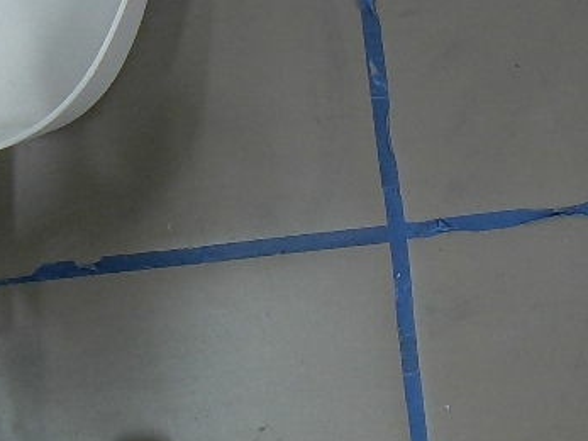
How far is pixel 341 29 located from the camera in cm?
44.7

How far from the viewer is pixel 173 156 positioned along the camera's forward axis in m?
0.47

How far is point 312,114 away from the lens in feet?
1.49

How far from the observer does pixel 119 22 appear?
420 millimetres

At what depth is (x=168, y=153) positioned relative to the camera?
468mm

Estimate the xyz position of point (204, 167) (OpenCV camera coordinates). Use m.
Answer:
(-0.051, -0.030, 0.465)

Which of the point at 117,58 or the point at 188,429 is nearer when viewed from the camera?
the point at 117,58

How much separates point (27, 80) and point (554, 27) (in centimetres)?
29.9

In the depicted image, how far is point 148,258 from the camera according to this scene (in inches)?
18.69

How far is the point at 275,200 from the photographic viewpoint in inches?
18.14

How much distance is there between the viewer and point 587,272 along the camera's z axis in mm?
439

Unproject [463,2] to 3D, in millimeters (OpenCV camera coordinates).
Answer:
(94, -120, 436)

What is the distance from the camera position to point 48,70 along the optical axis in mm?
471

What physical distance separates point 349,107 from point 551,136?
11.5 centimetres

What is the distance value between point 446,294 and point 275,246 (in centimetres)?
10.4

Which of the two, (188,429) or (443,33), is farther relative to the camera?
(188,429)

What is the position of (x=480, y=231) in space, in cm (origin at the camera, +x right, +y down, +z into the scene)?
(10.7, 0.6, 44.6)

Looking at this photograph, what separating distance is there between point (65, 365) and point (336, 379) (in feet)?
0.54

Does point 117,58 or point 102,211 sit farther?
point 102,211

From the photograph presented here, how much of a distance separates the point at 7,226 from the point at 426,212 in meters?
0.25

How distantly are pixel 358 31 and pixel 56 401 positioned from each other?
0.28 meters
